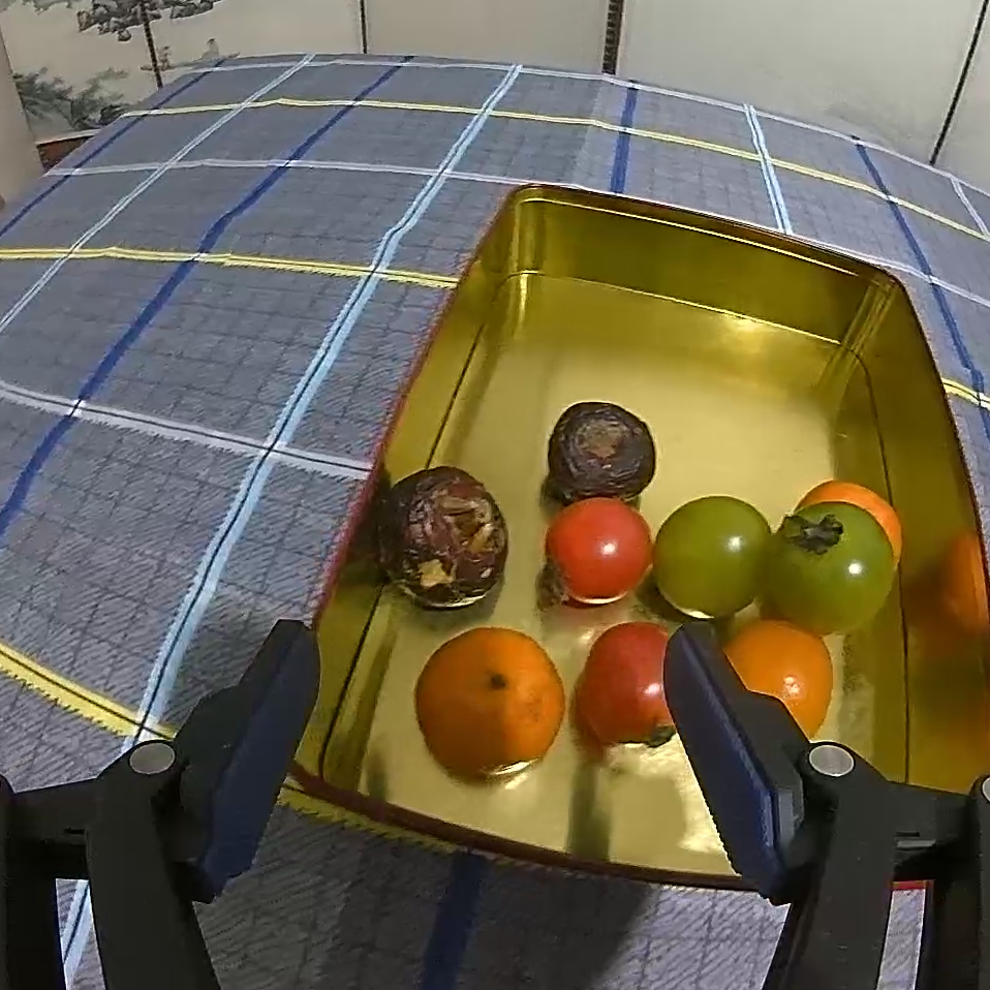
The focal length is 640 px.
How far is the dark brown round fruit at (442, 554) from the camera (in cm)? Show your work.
Physical span ~ 3.9 cm
Edges: (442, 466), (442, 607)
Span in the image = 607 - 466 = 141 px
Distance = focal length * physical span / span in the image = 640 * 3.9 / 141 = 17.7 cm
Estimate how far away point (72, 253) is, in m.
0.31
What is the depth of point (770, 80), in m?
0.69
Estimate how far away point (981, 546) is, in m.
0.14
